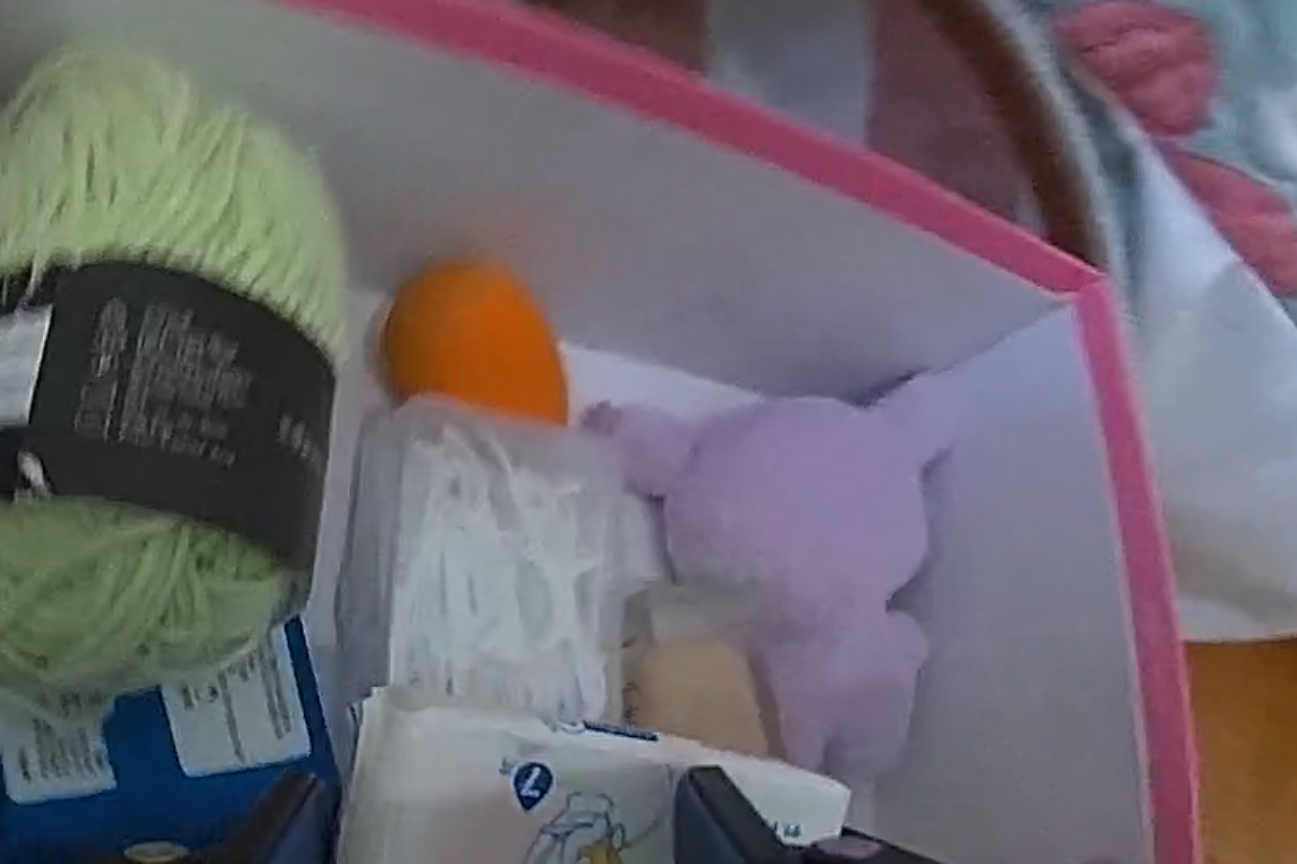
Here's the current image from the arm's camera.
Please work out how wide the orange ball is. (Unit: centimetres) Round it. Format: JSON

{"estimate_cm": 4}

Tell me how far into the scene the pink box sits, measured from the camera. (Unit: centimetres) Round it. Format: JSON

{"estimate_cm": 27}

which one is more distant the purple plush or the white tissue pack at <487, 831>
Format: JSON

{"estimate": "purple plush"}

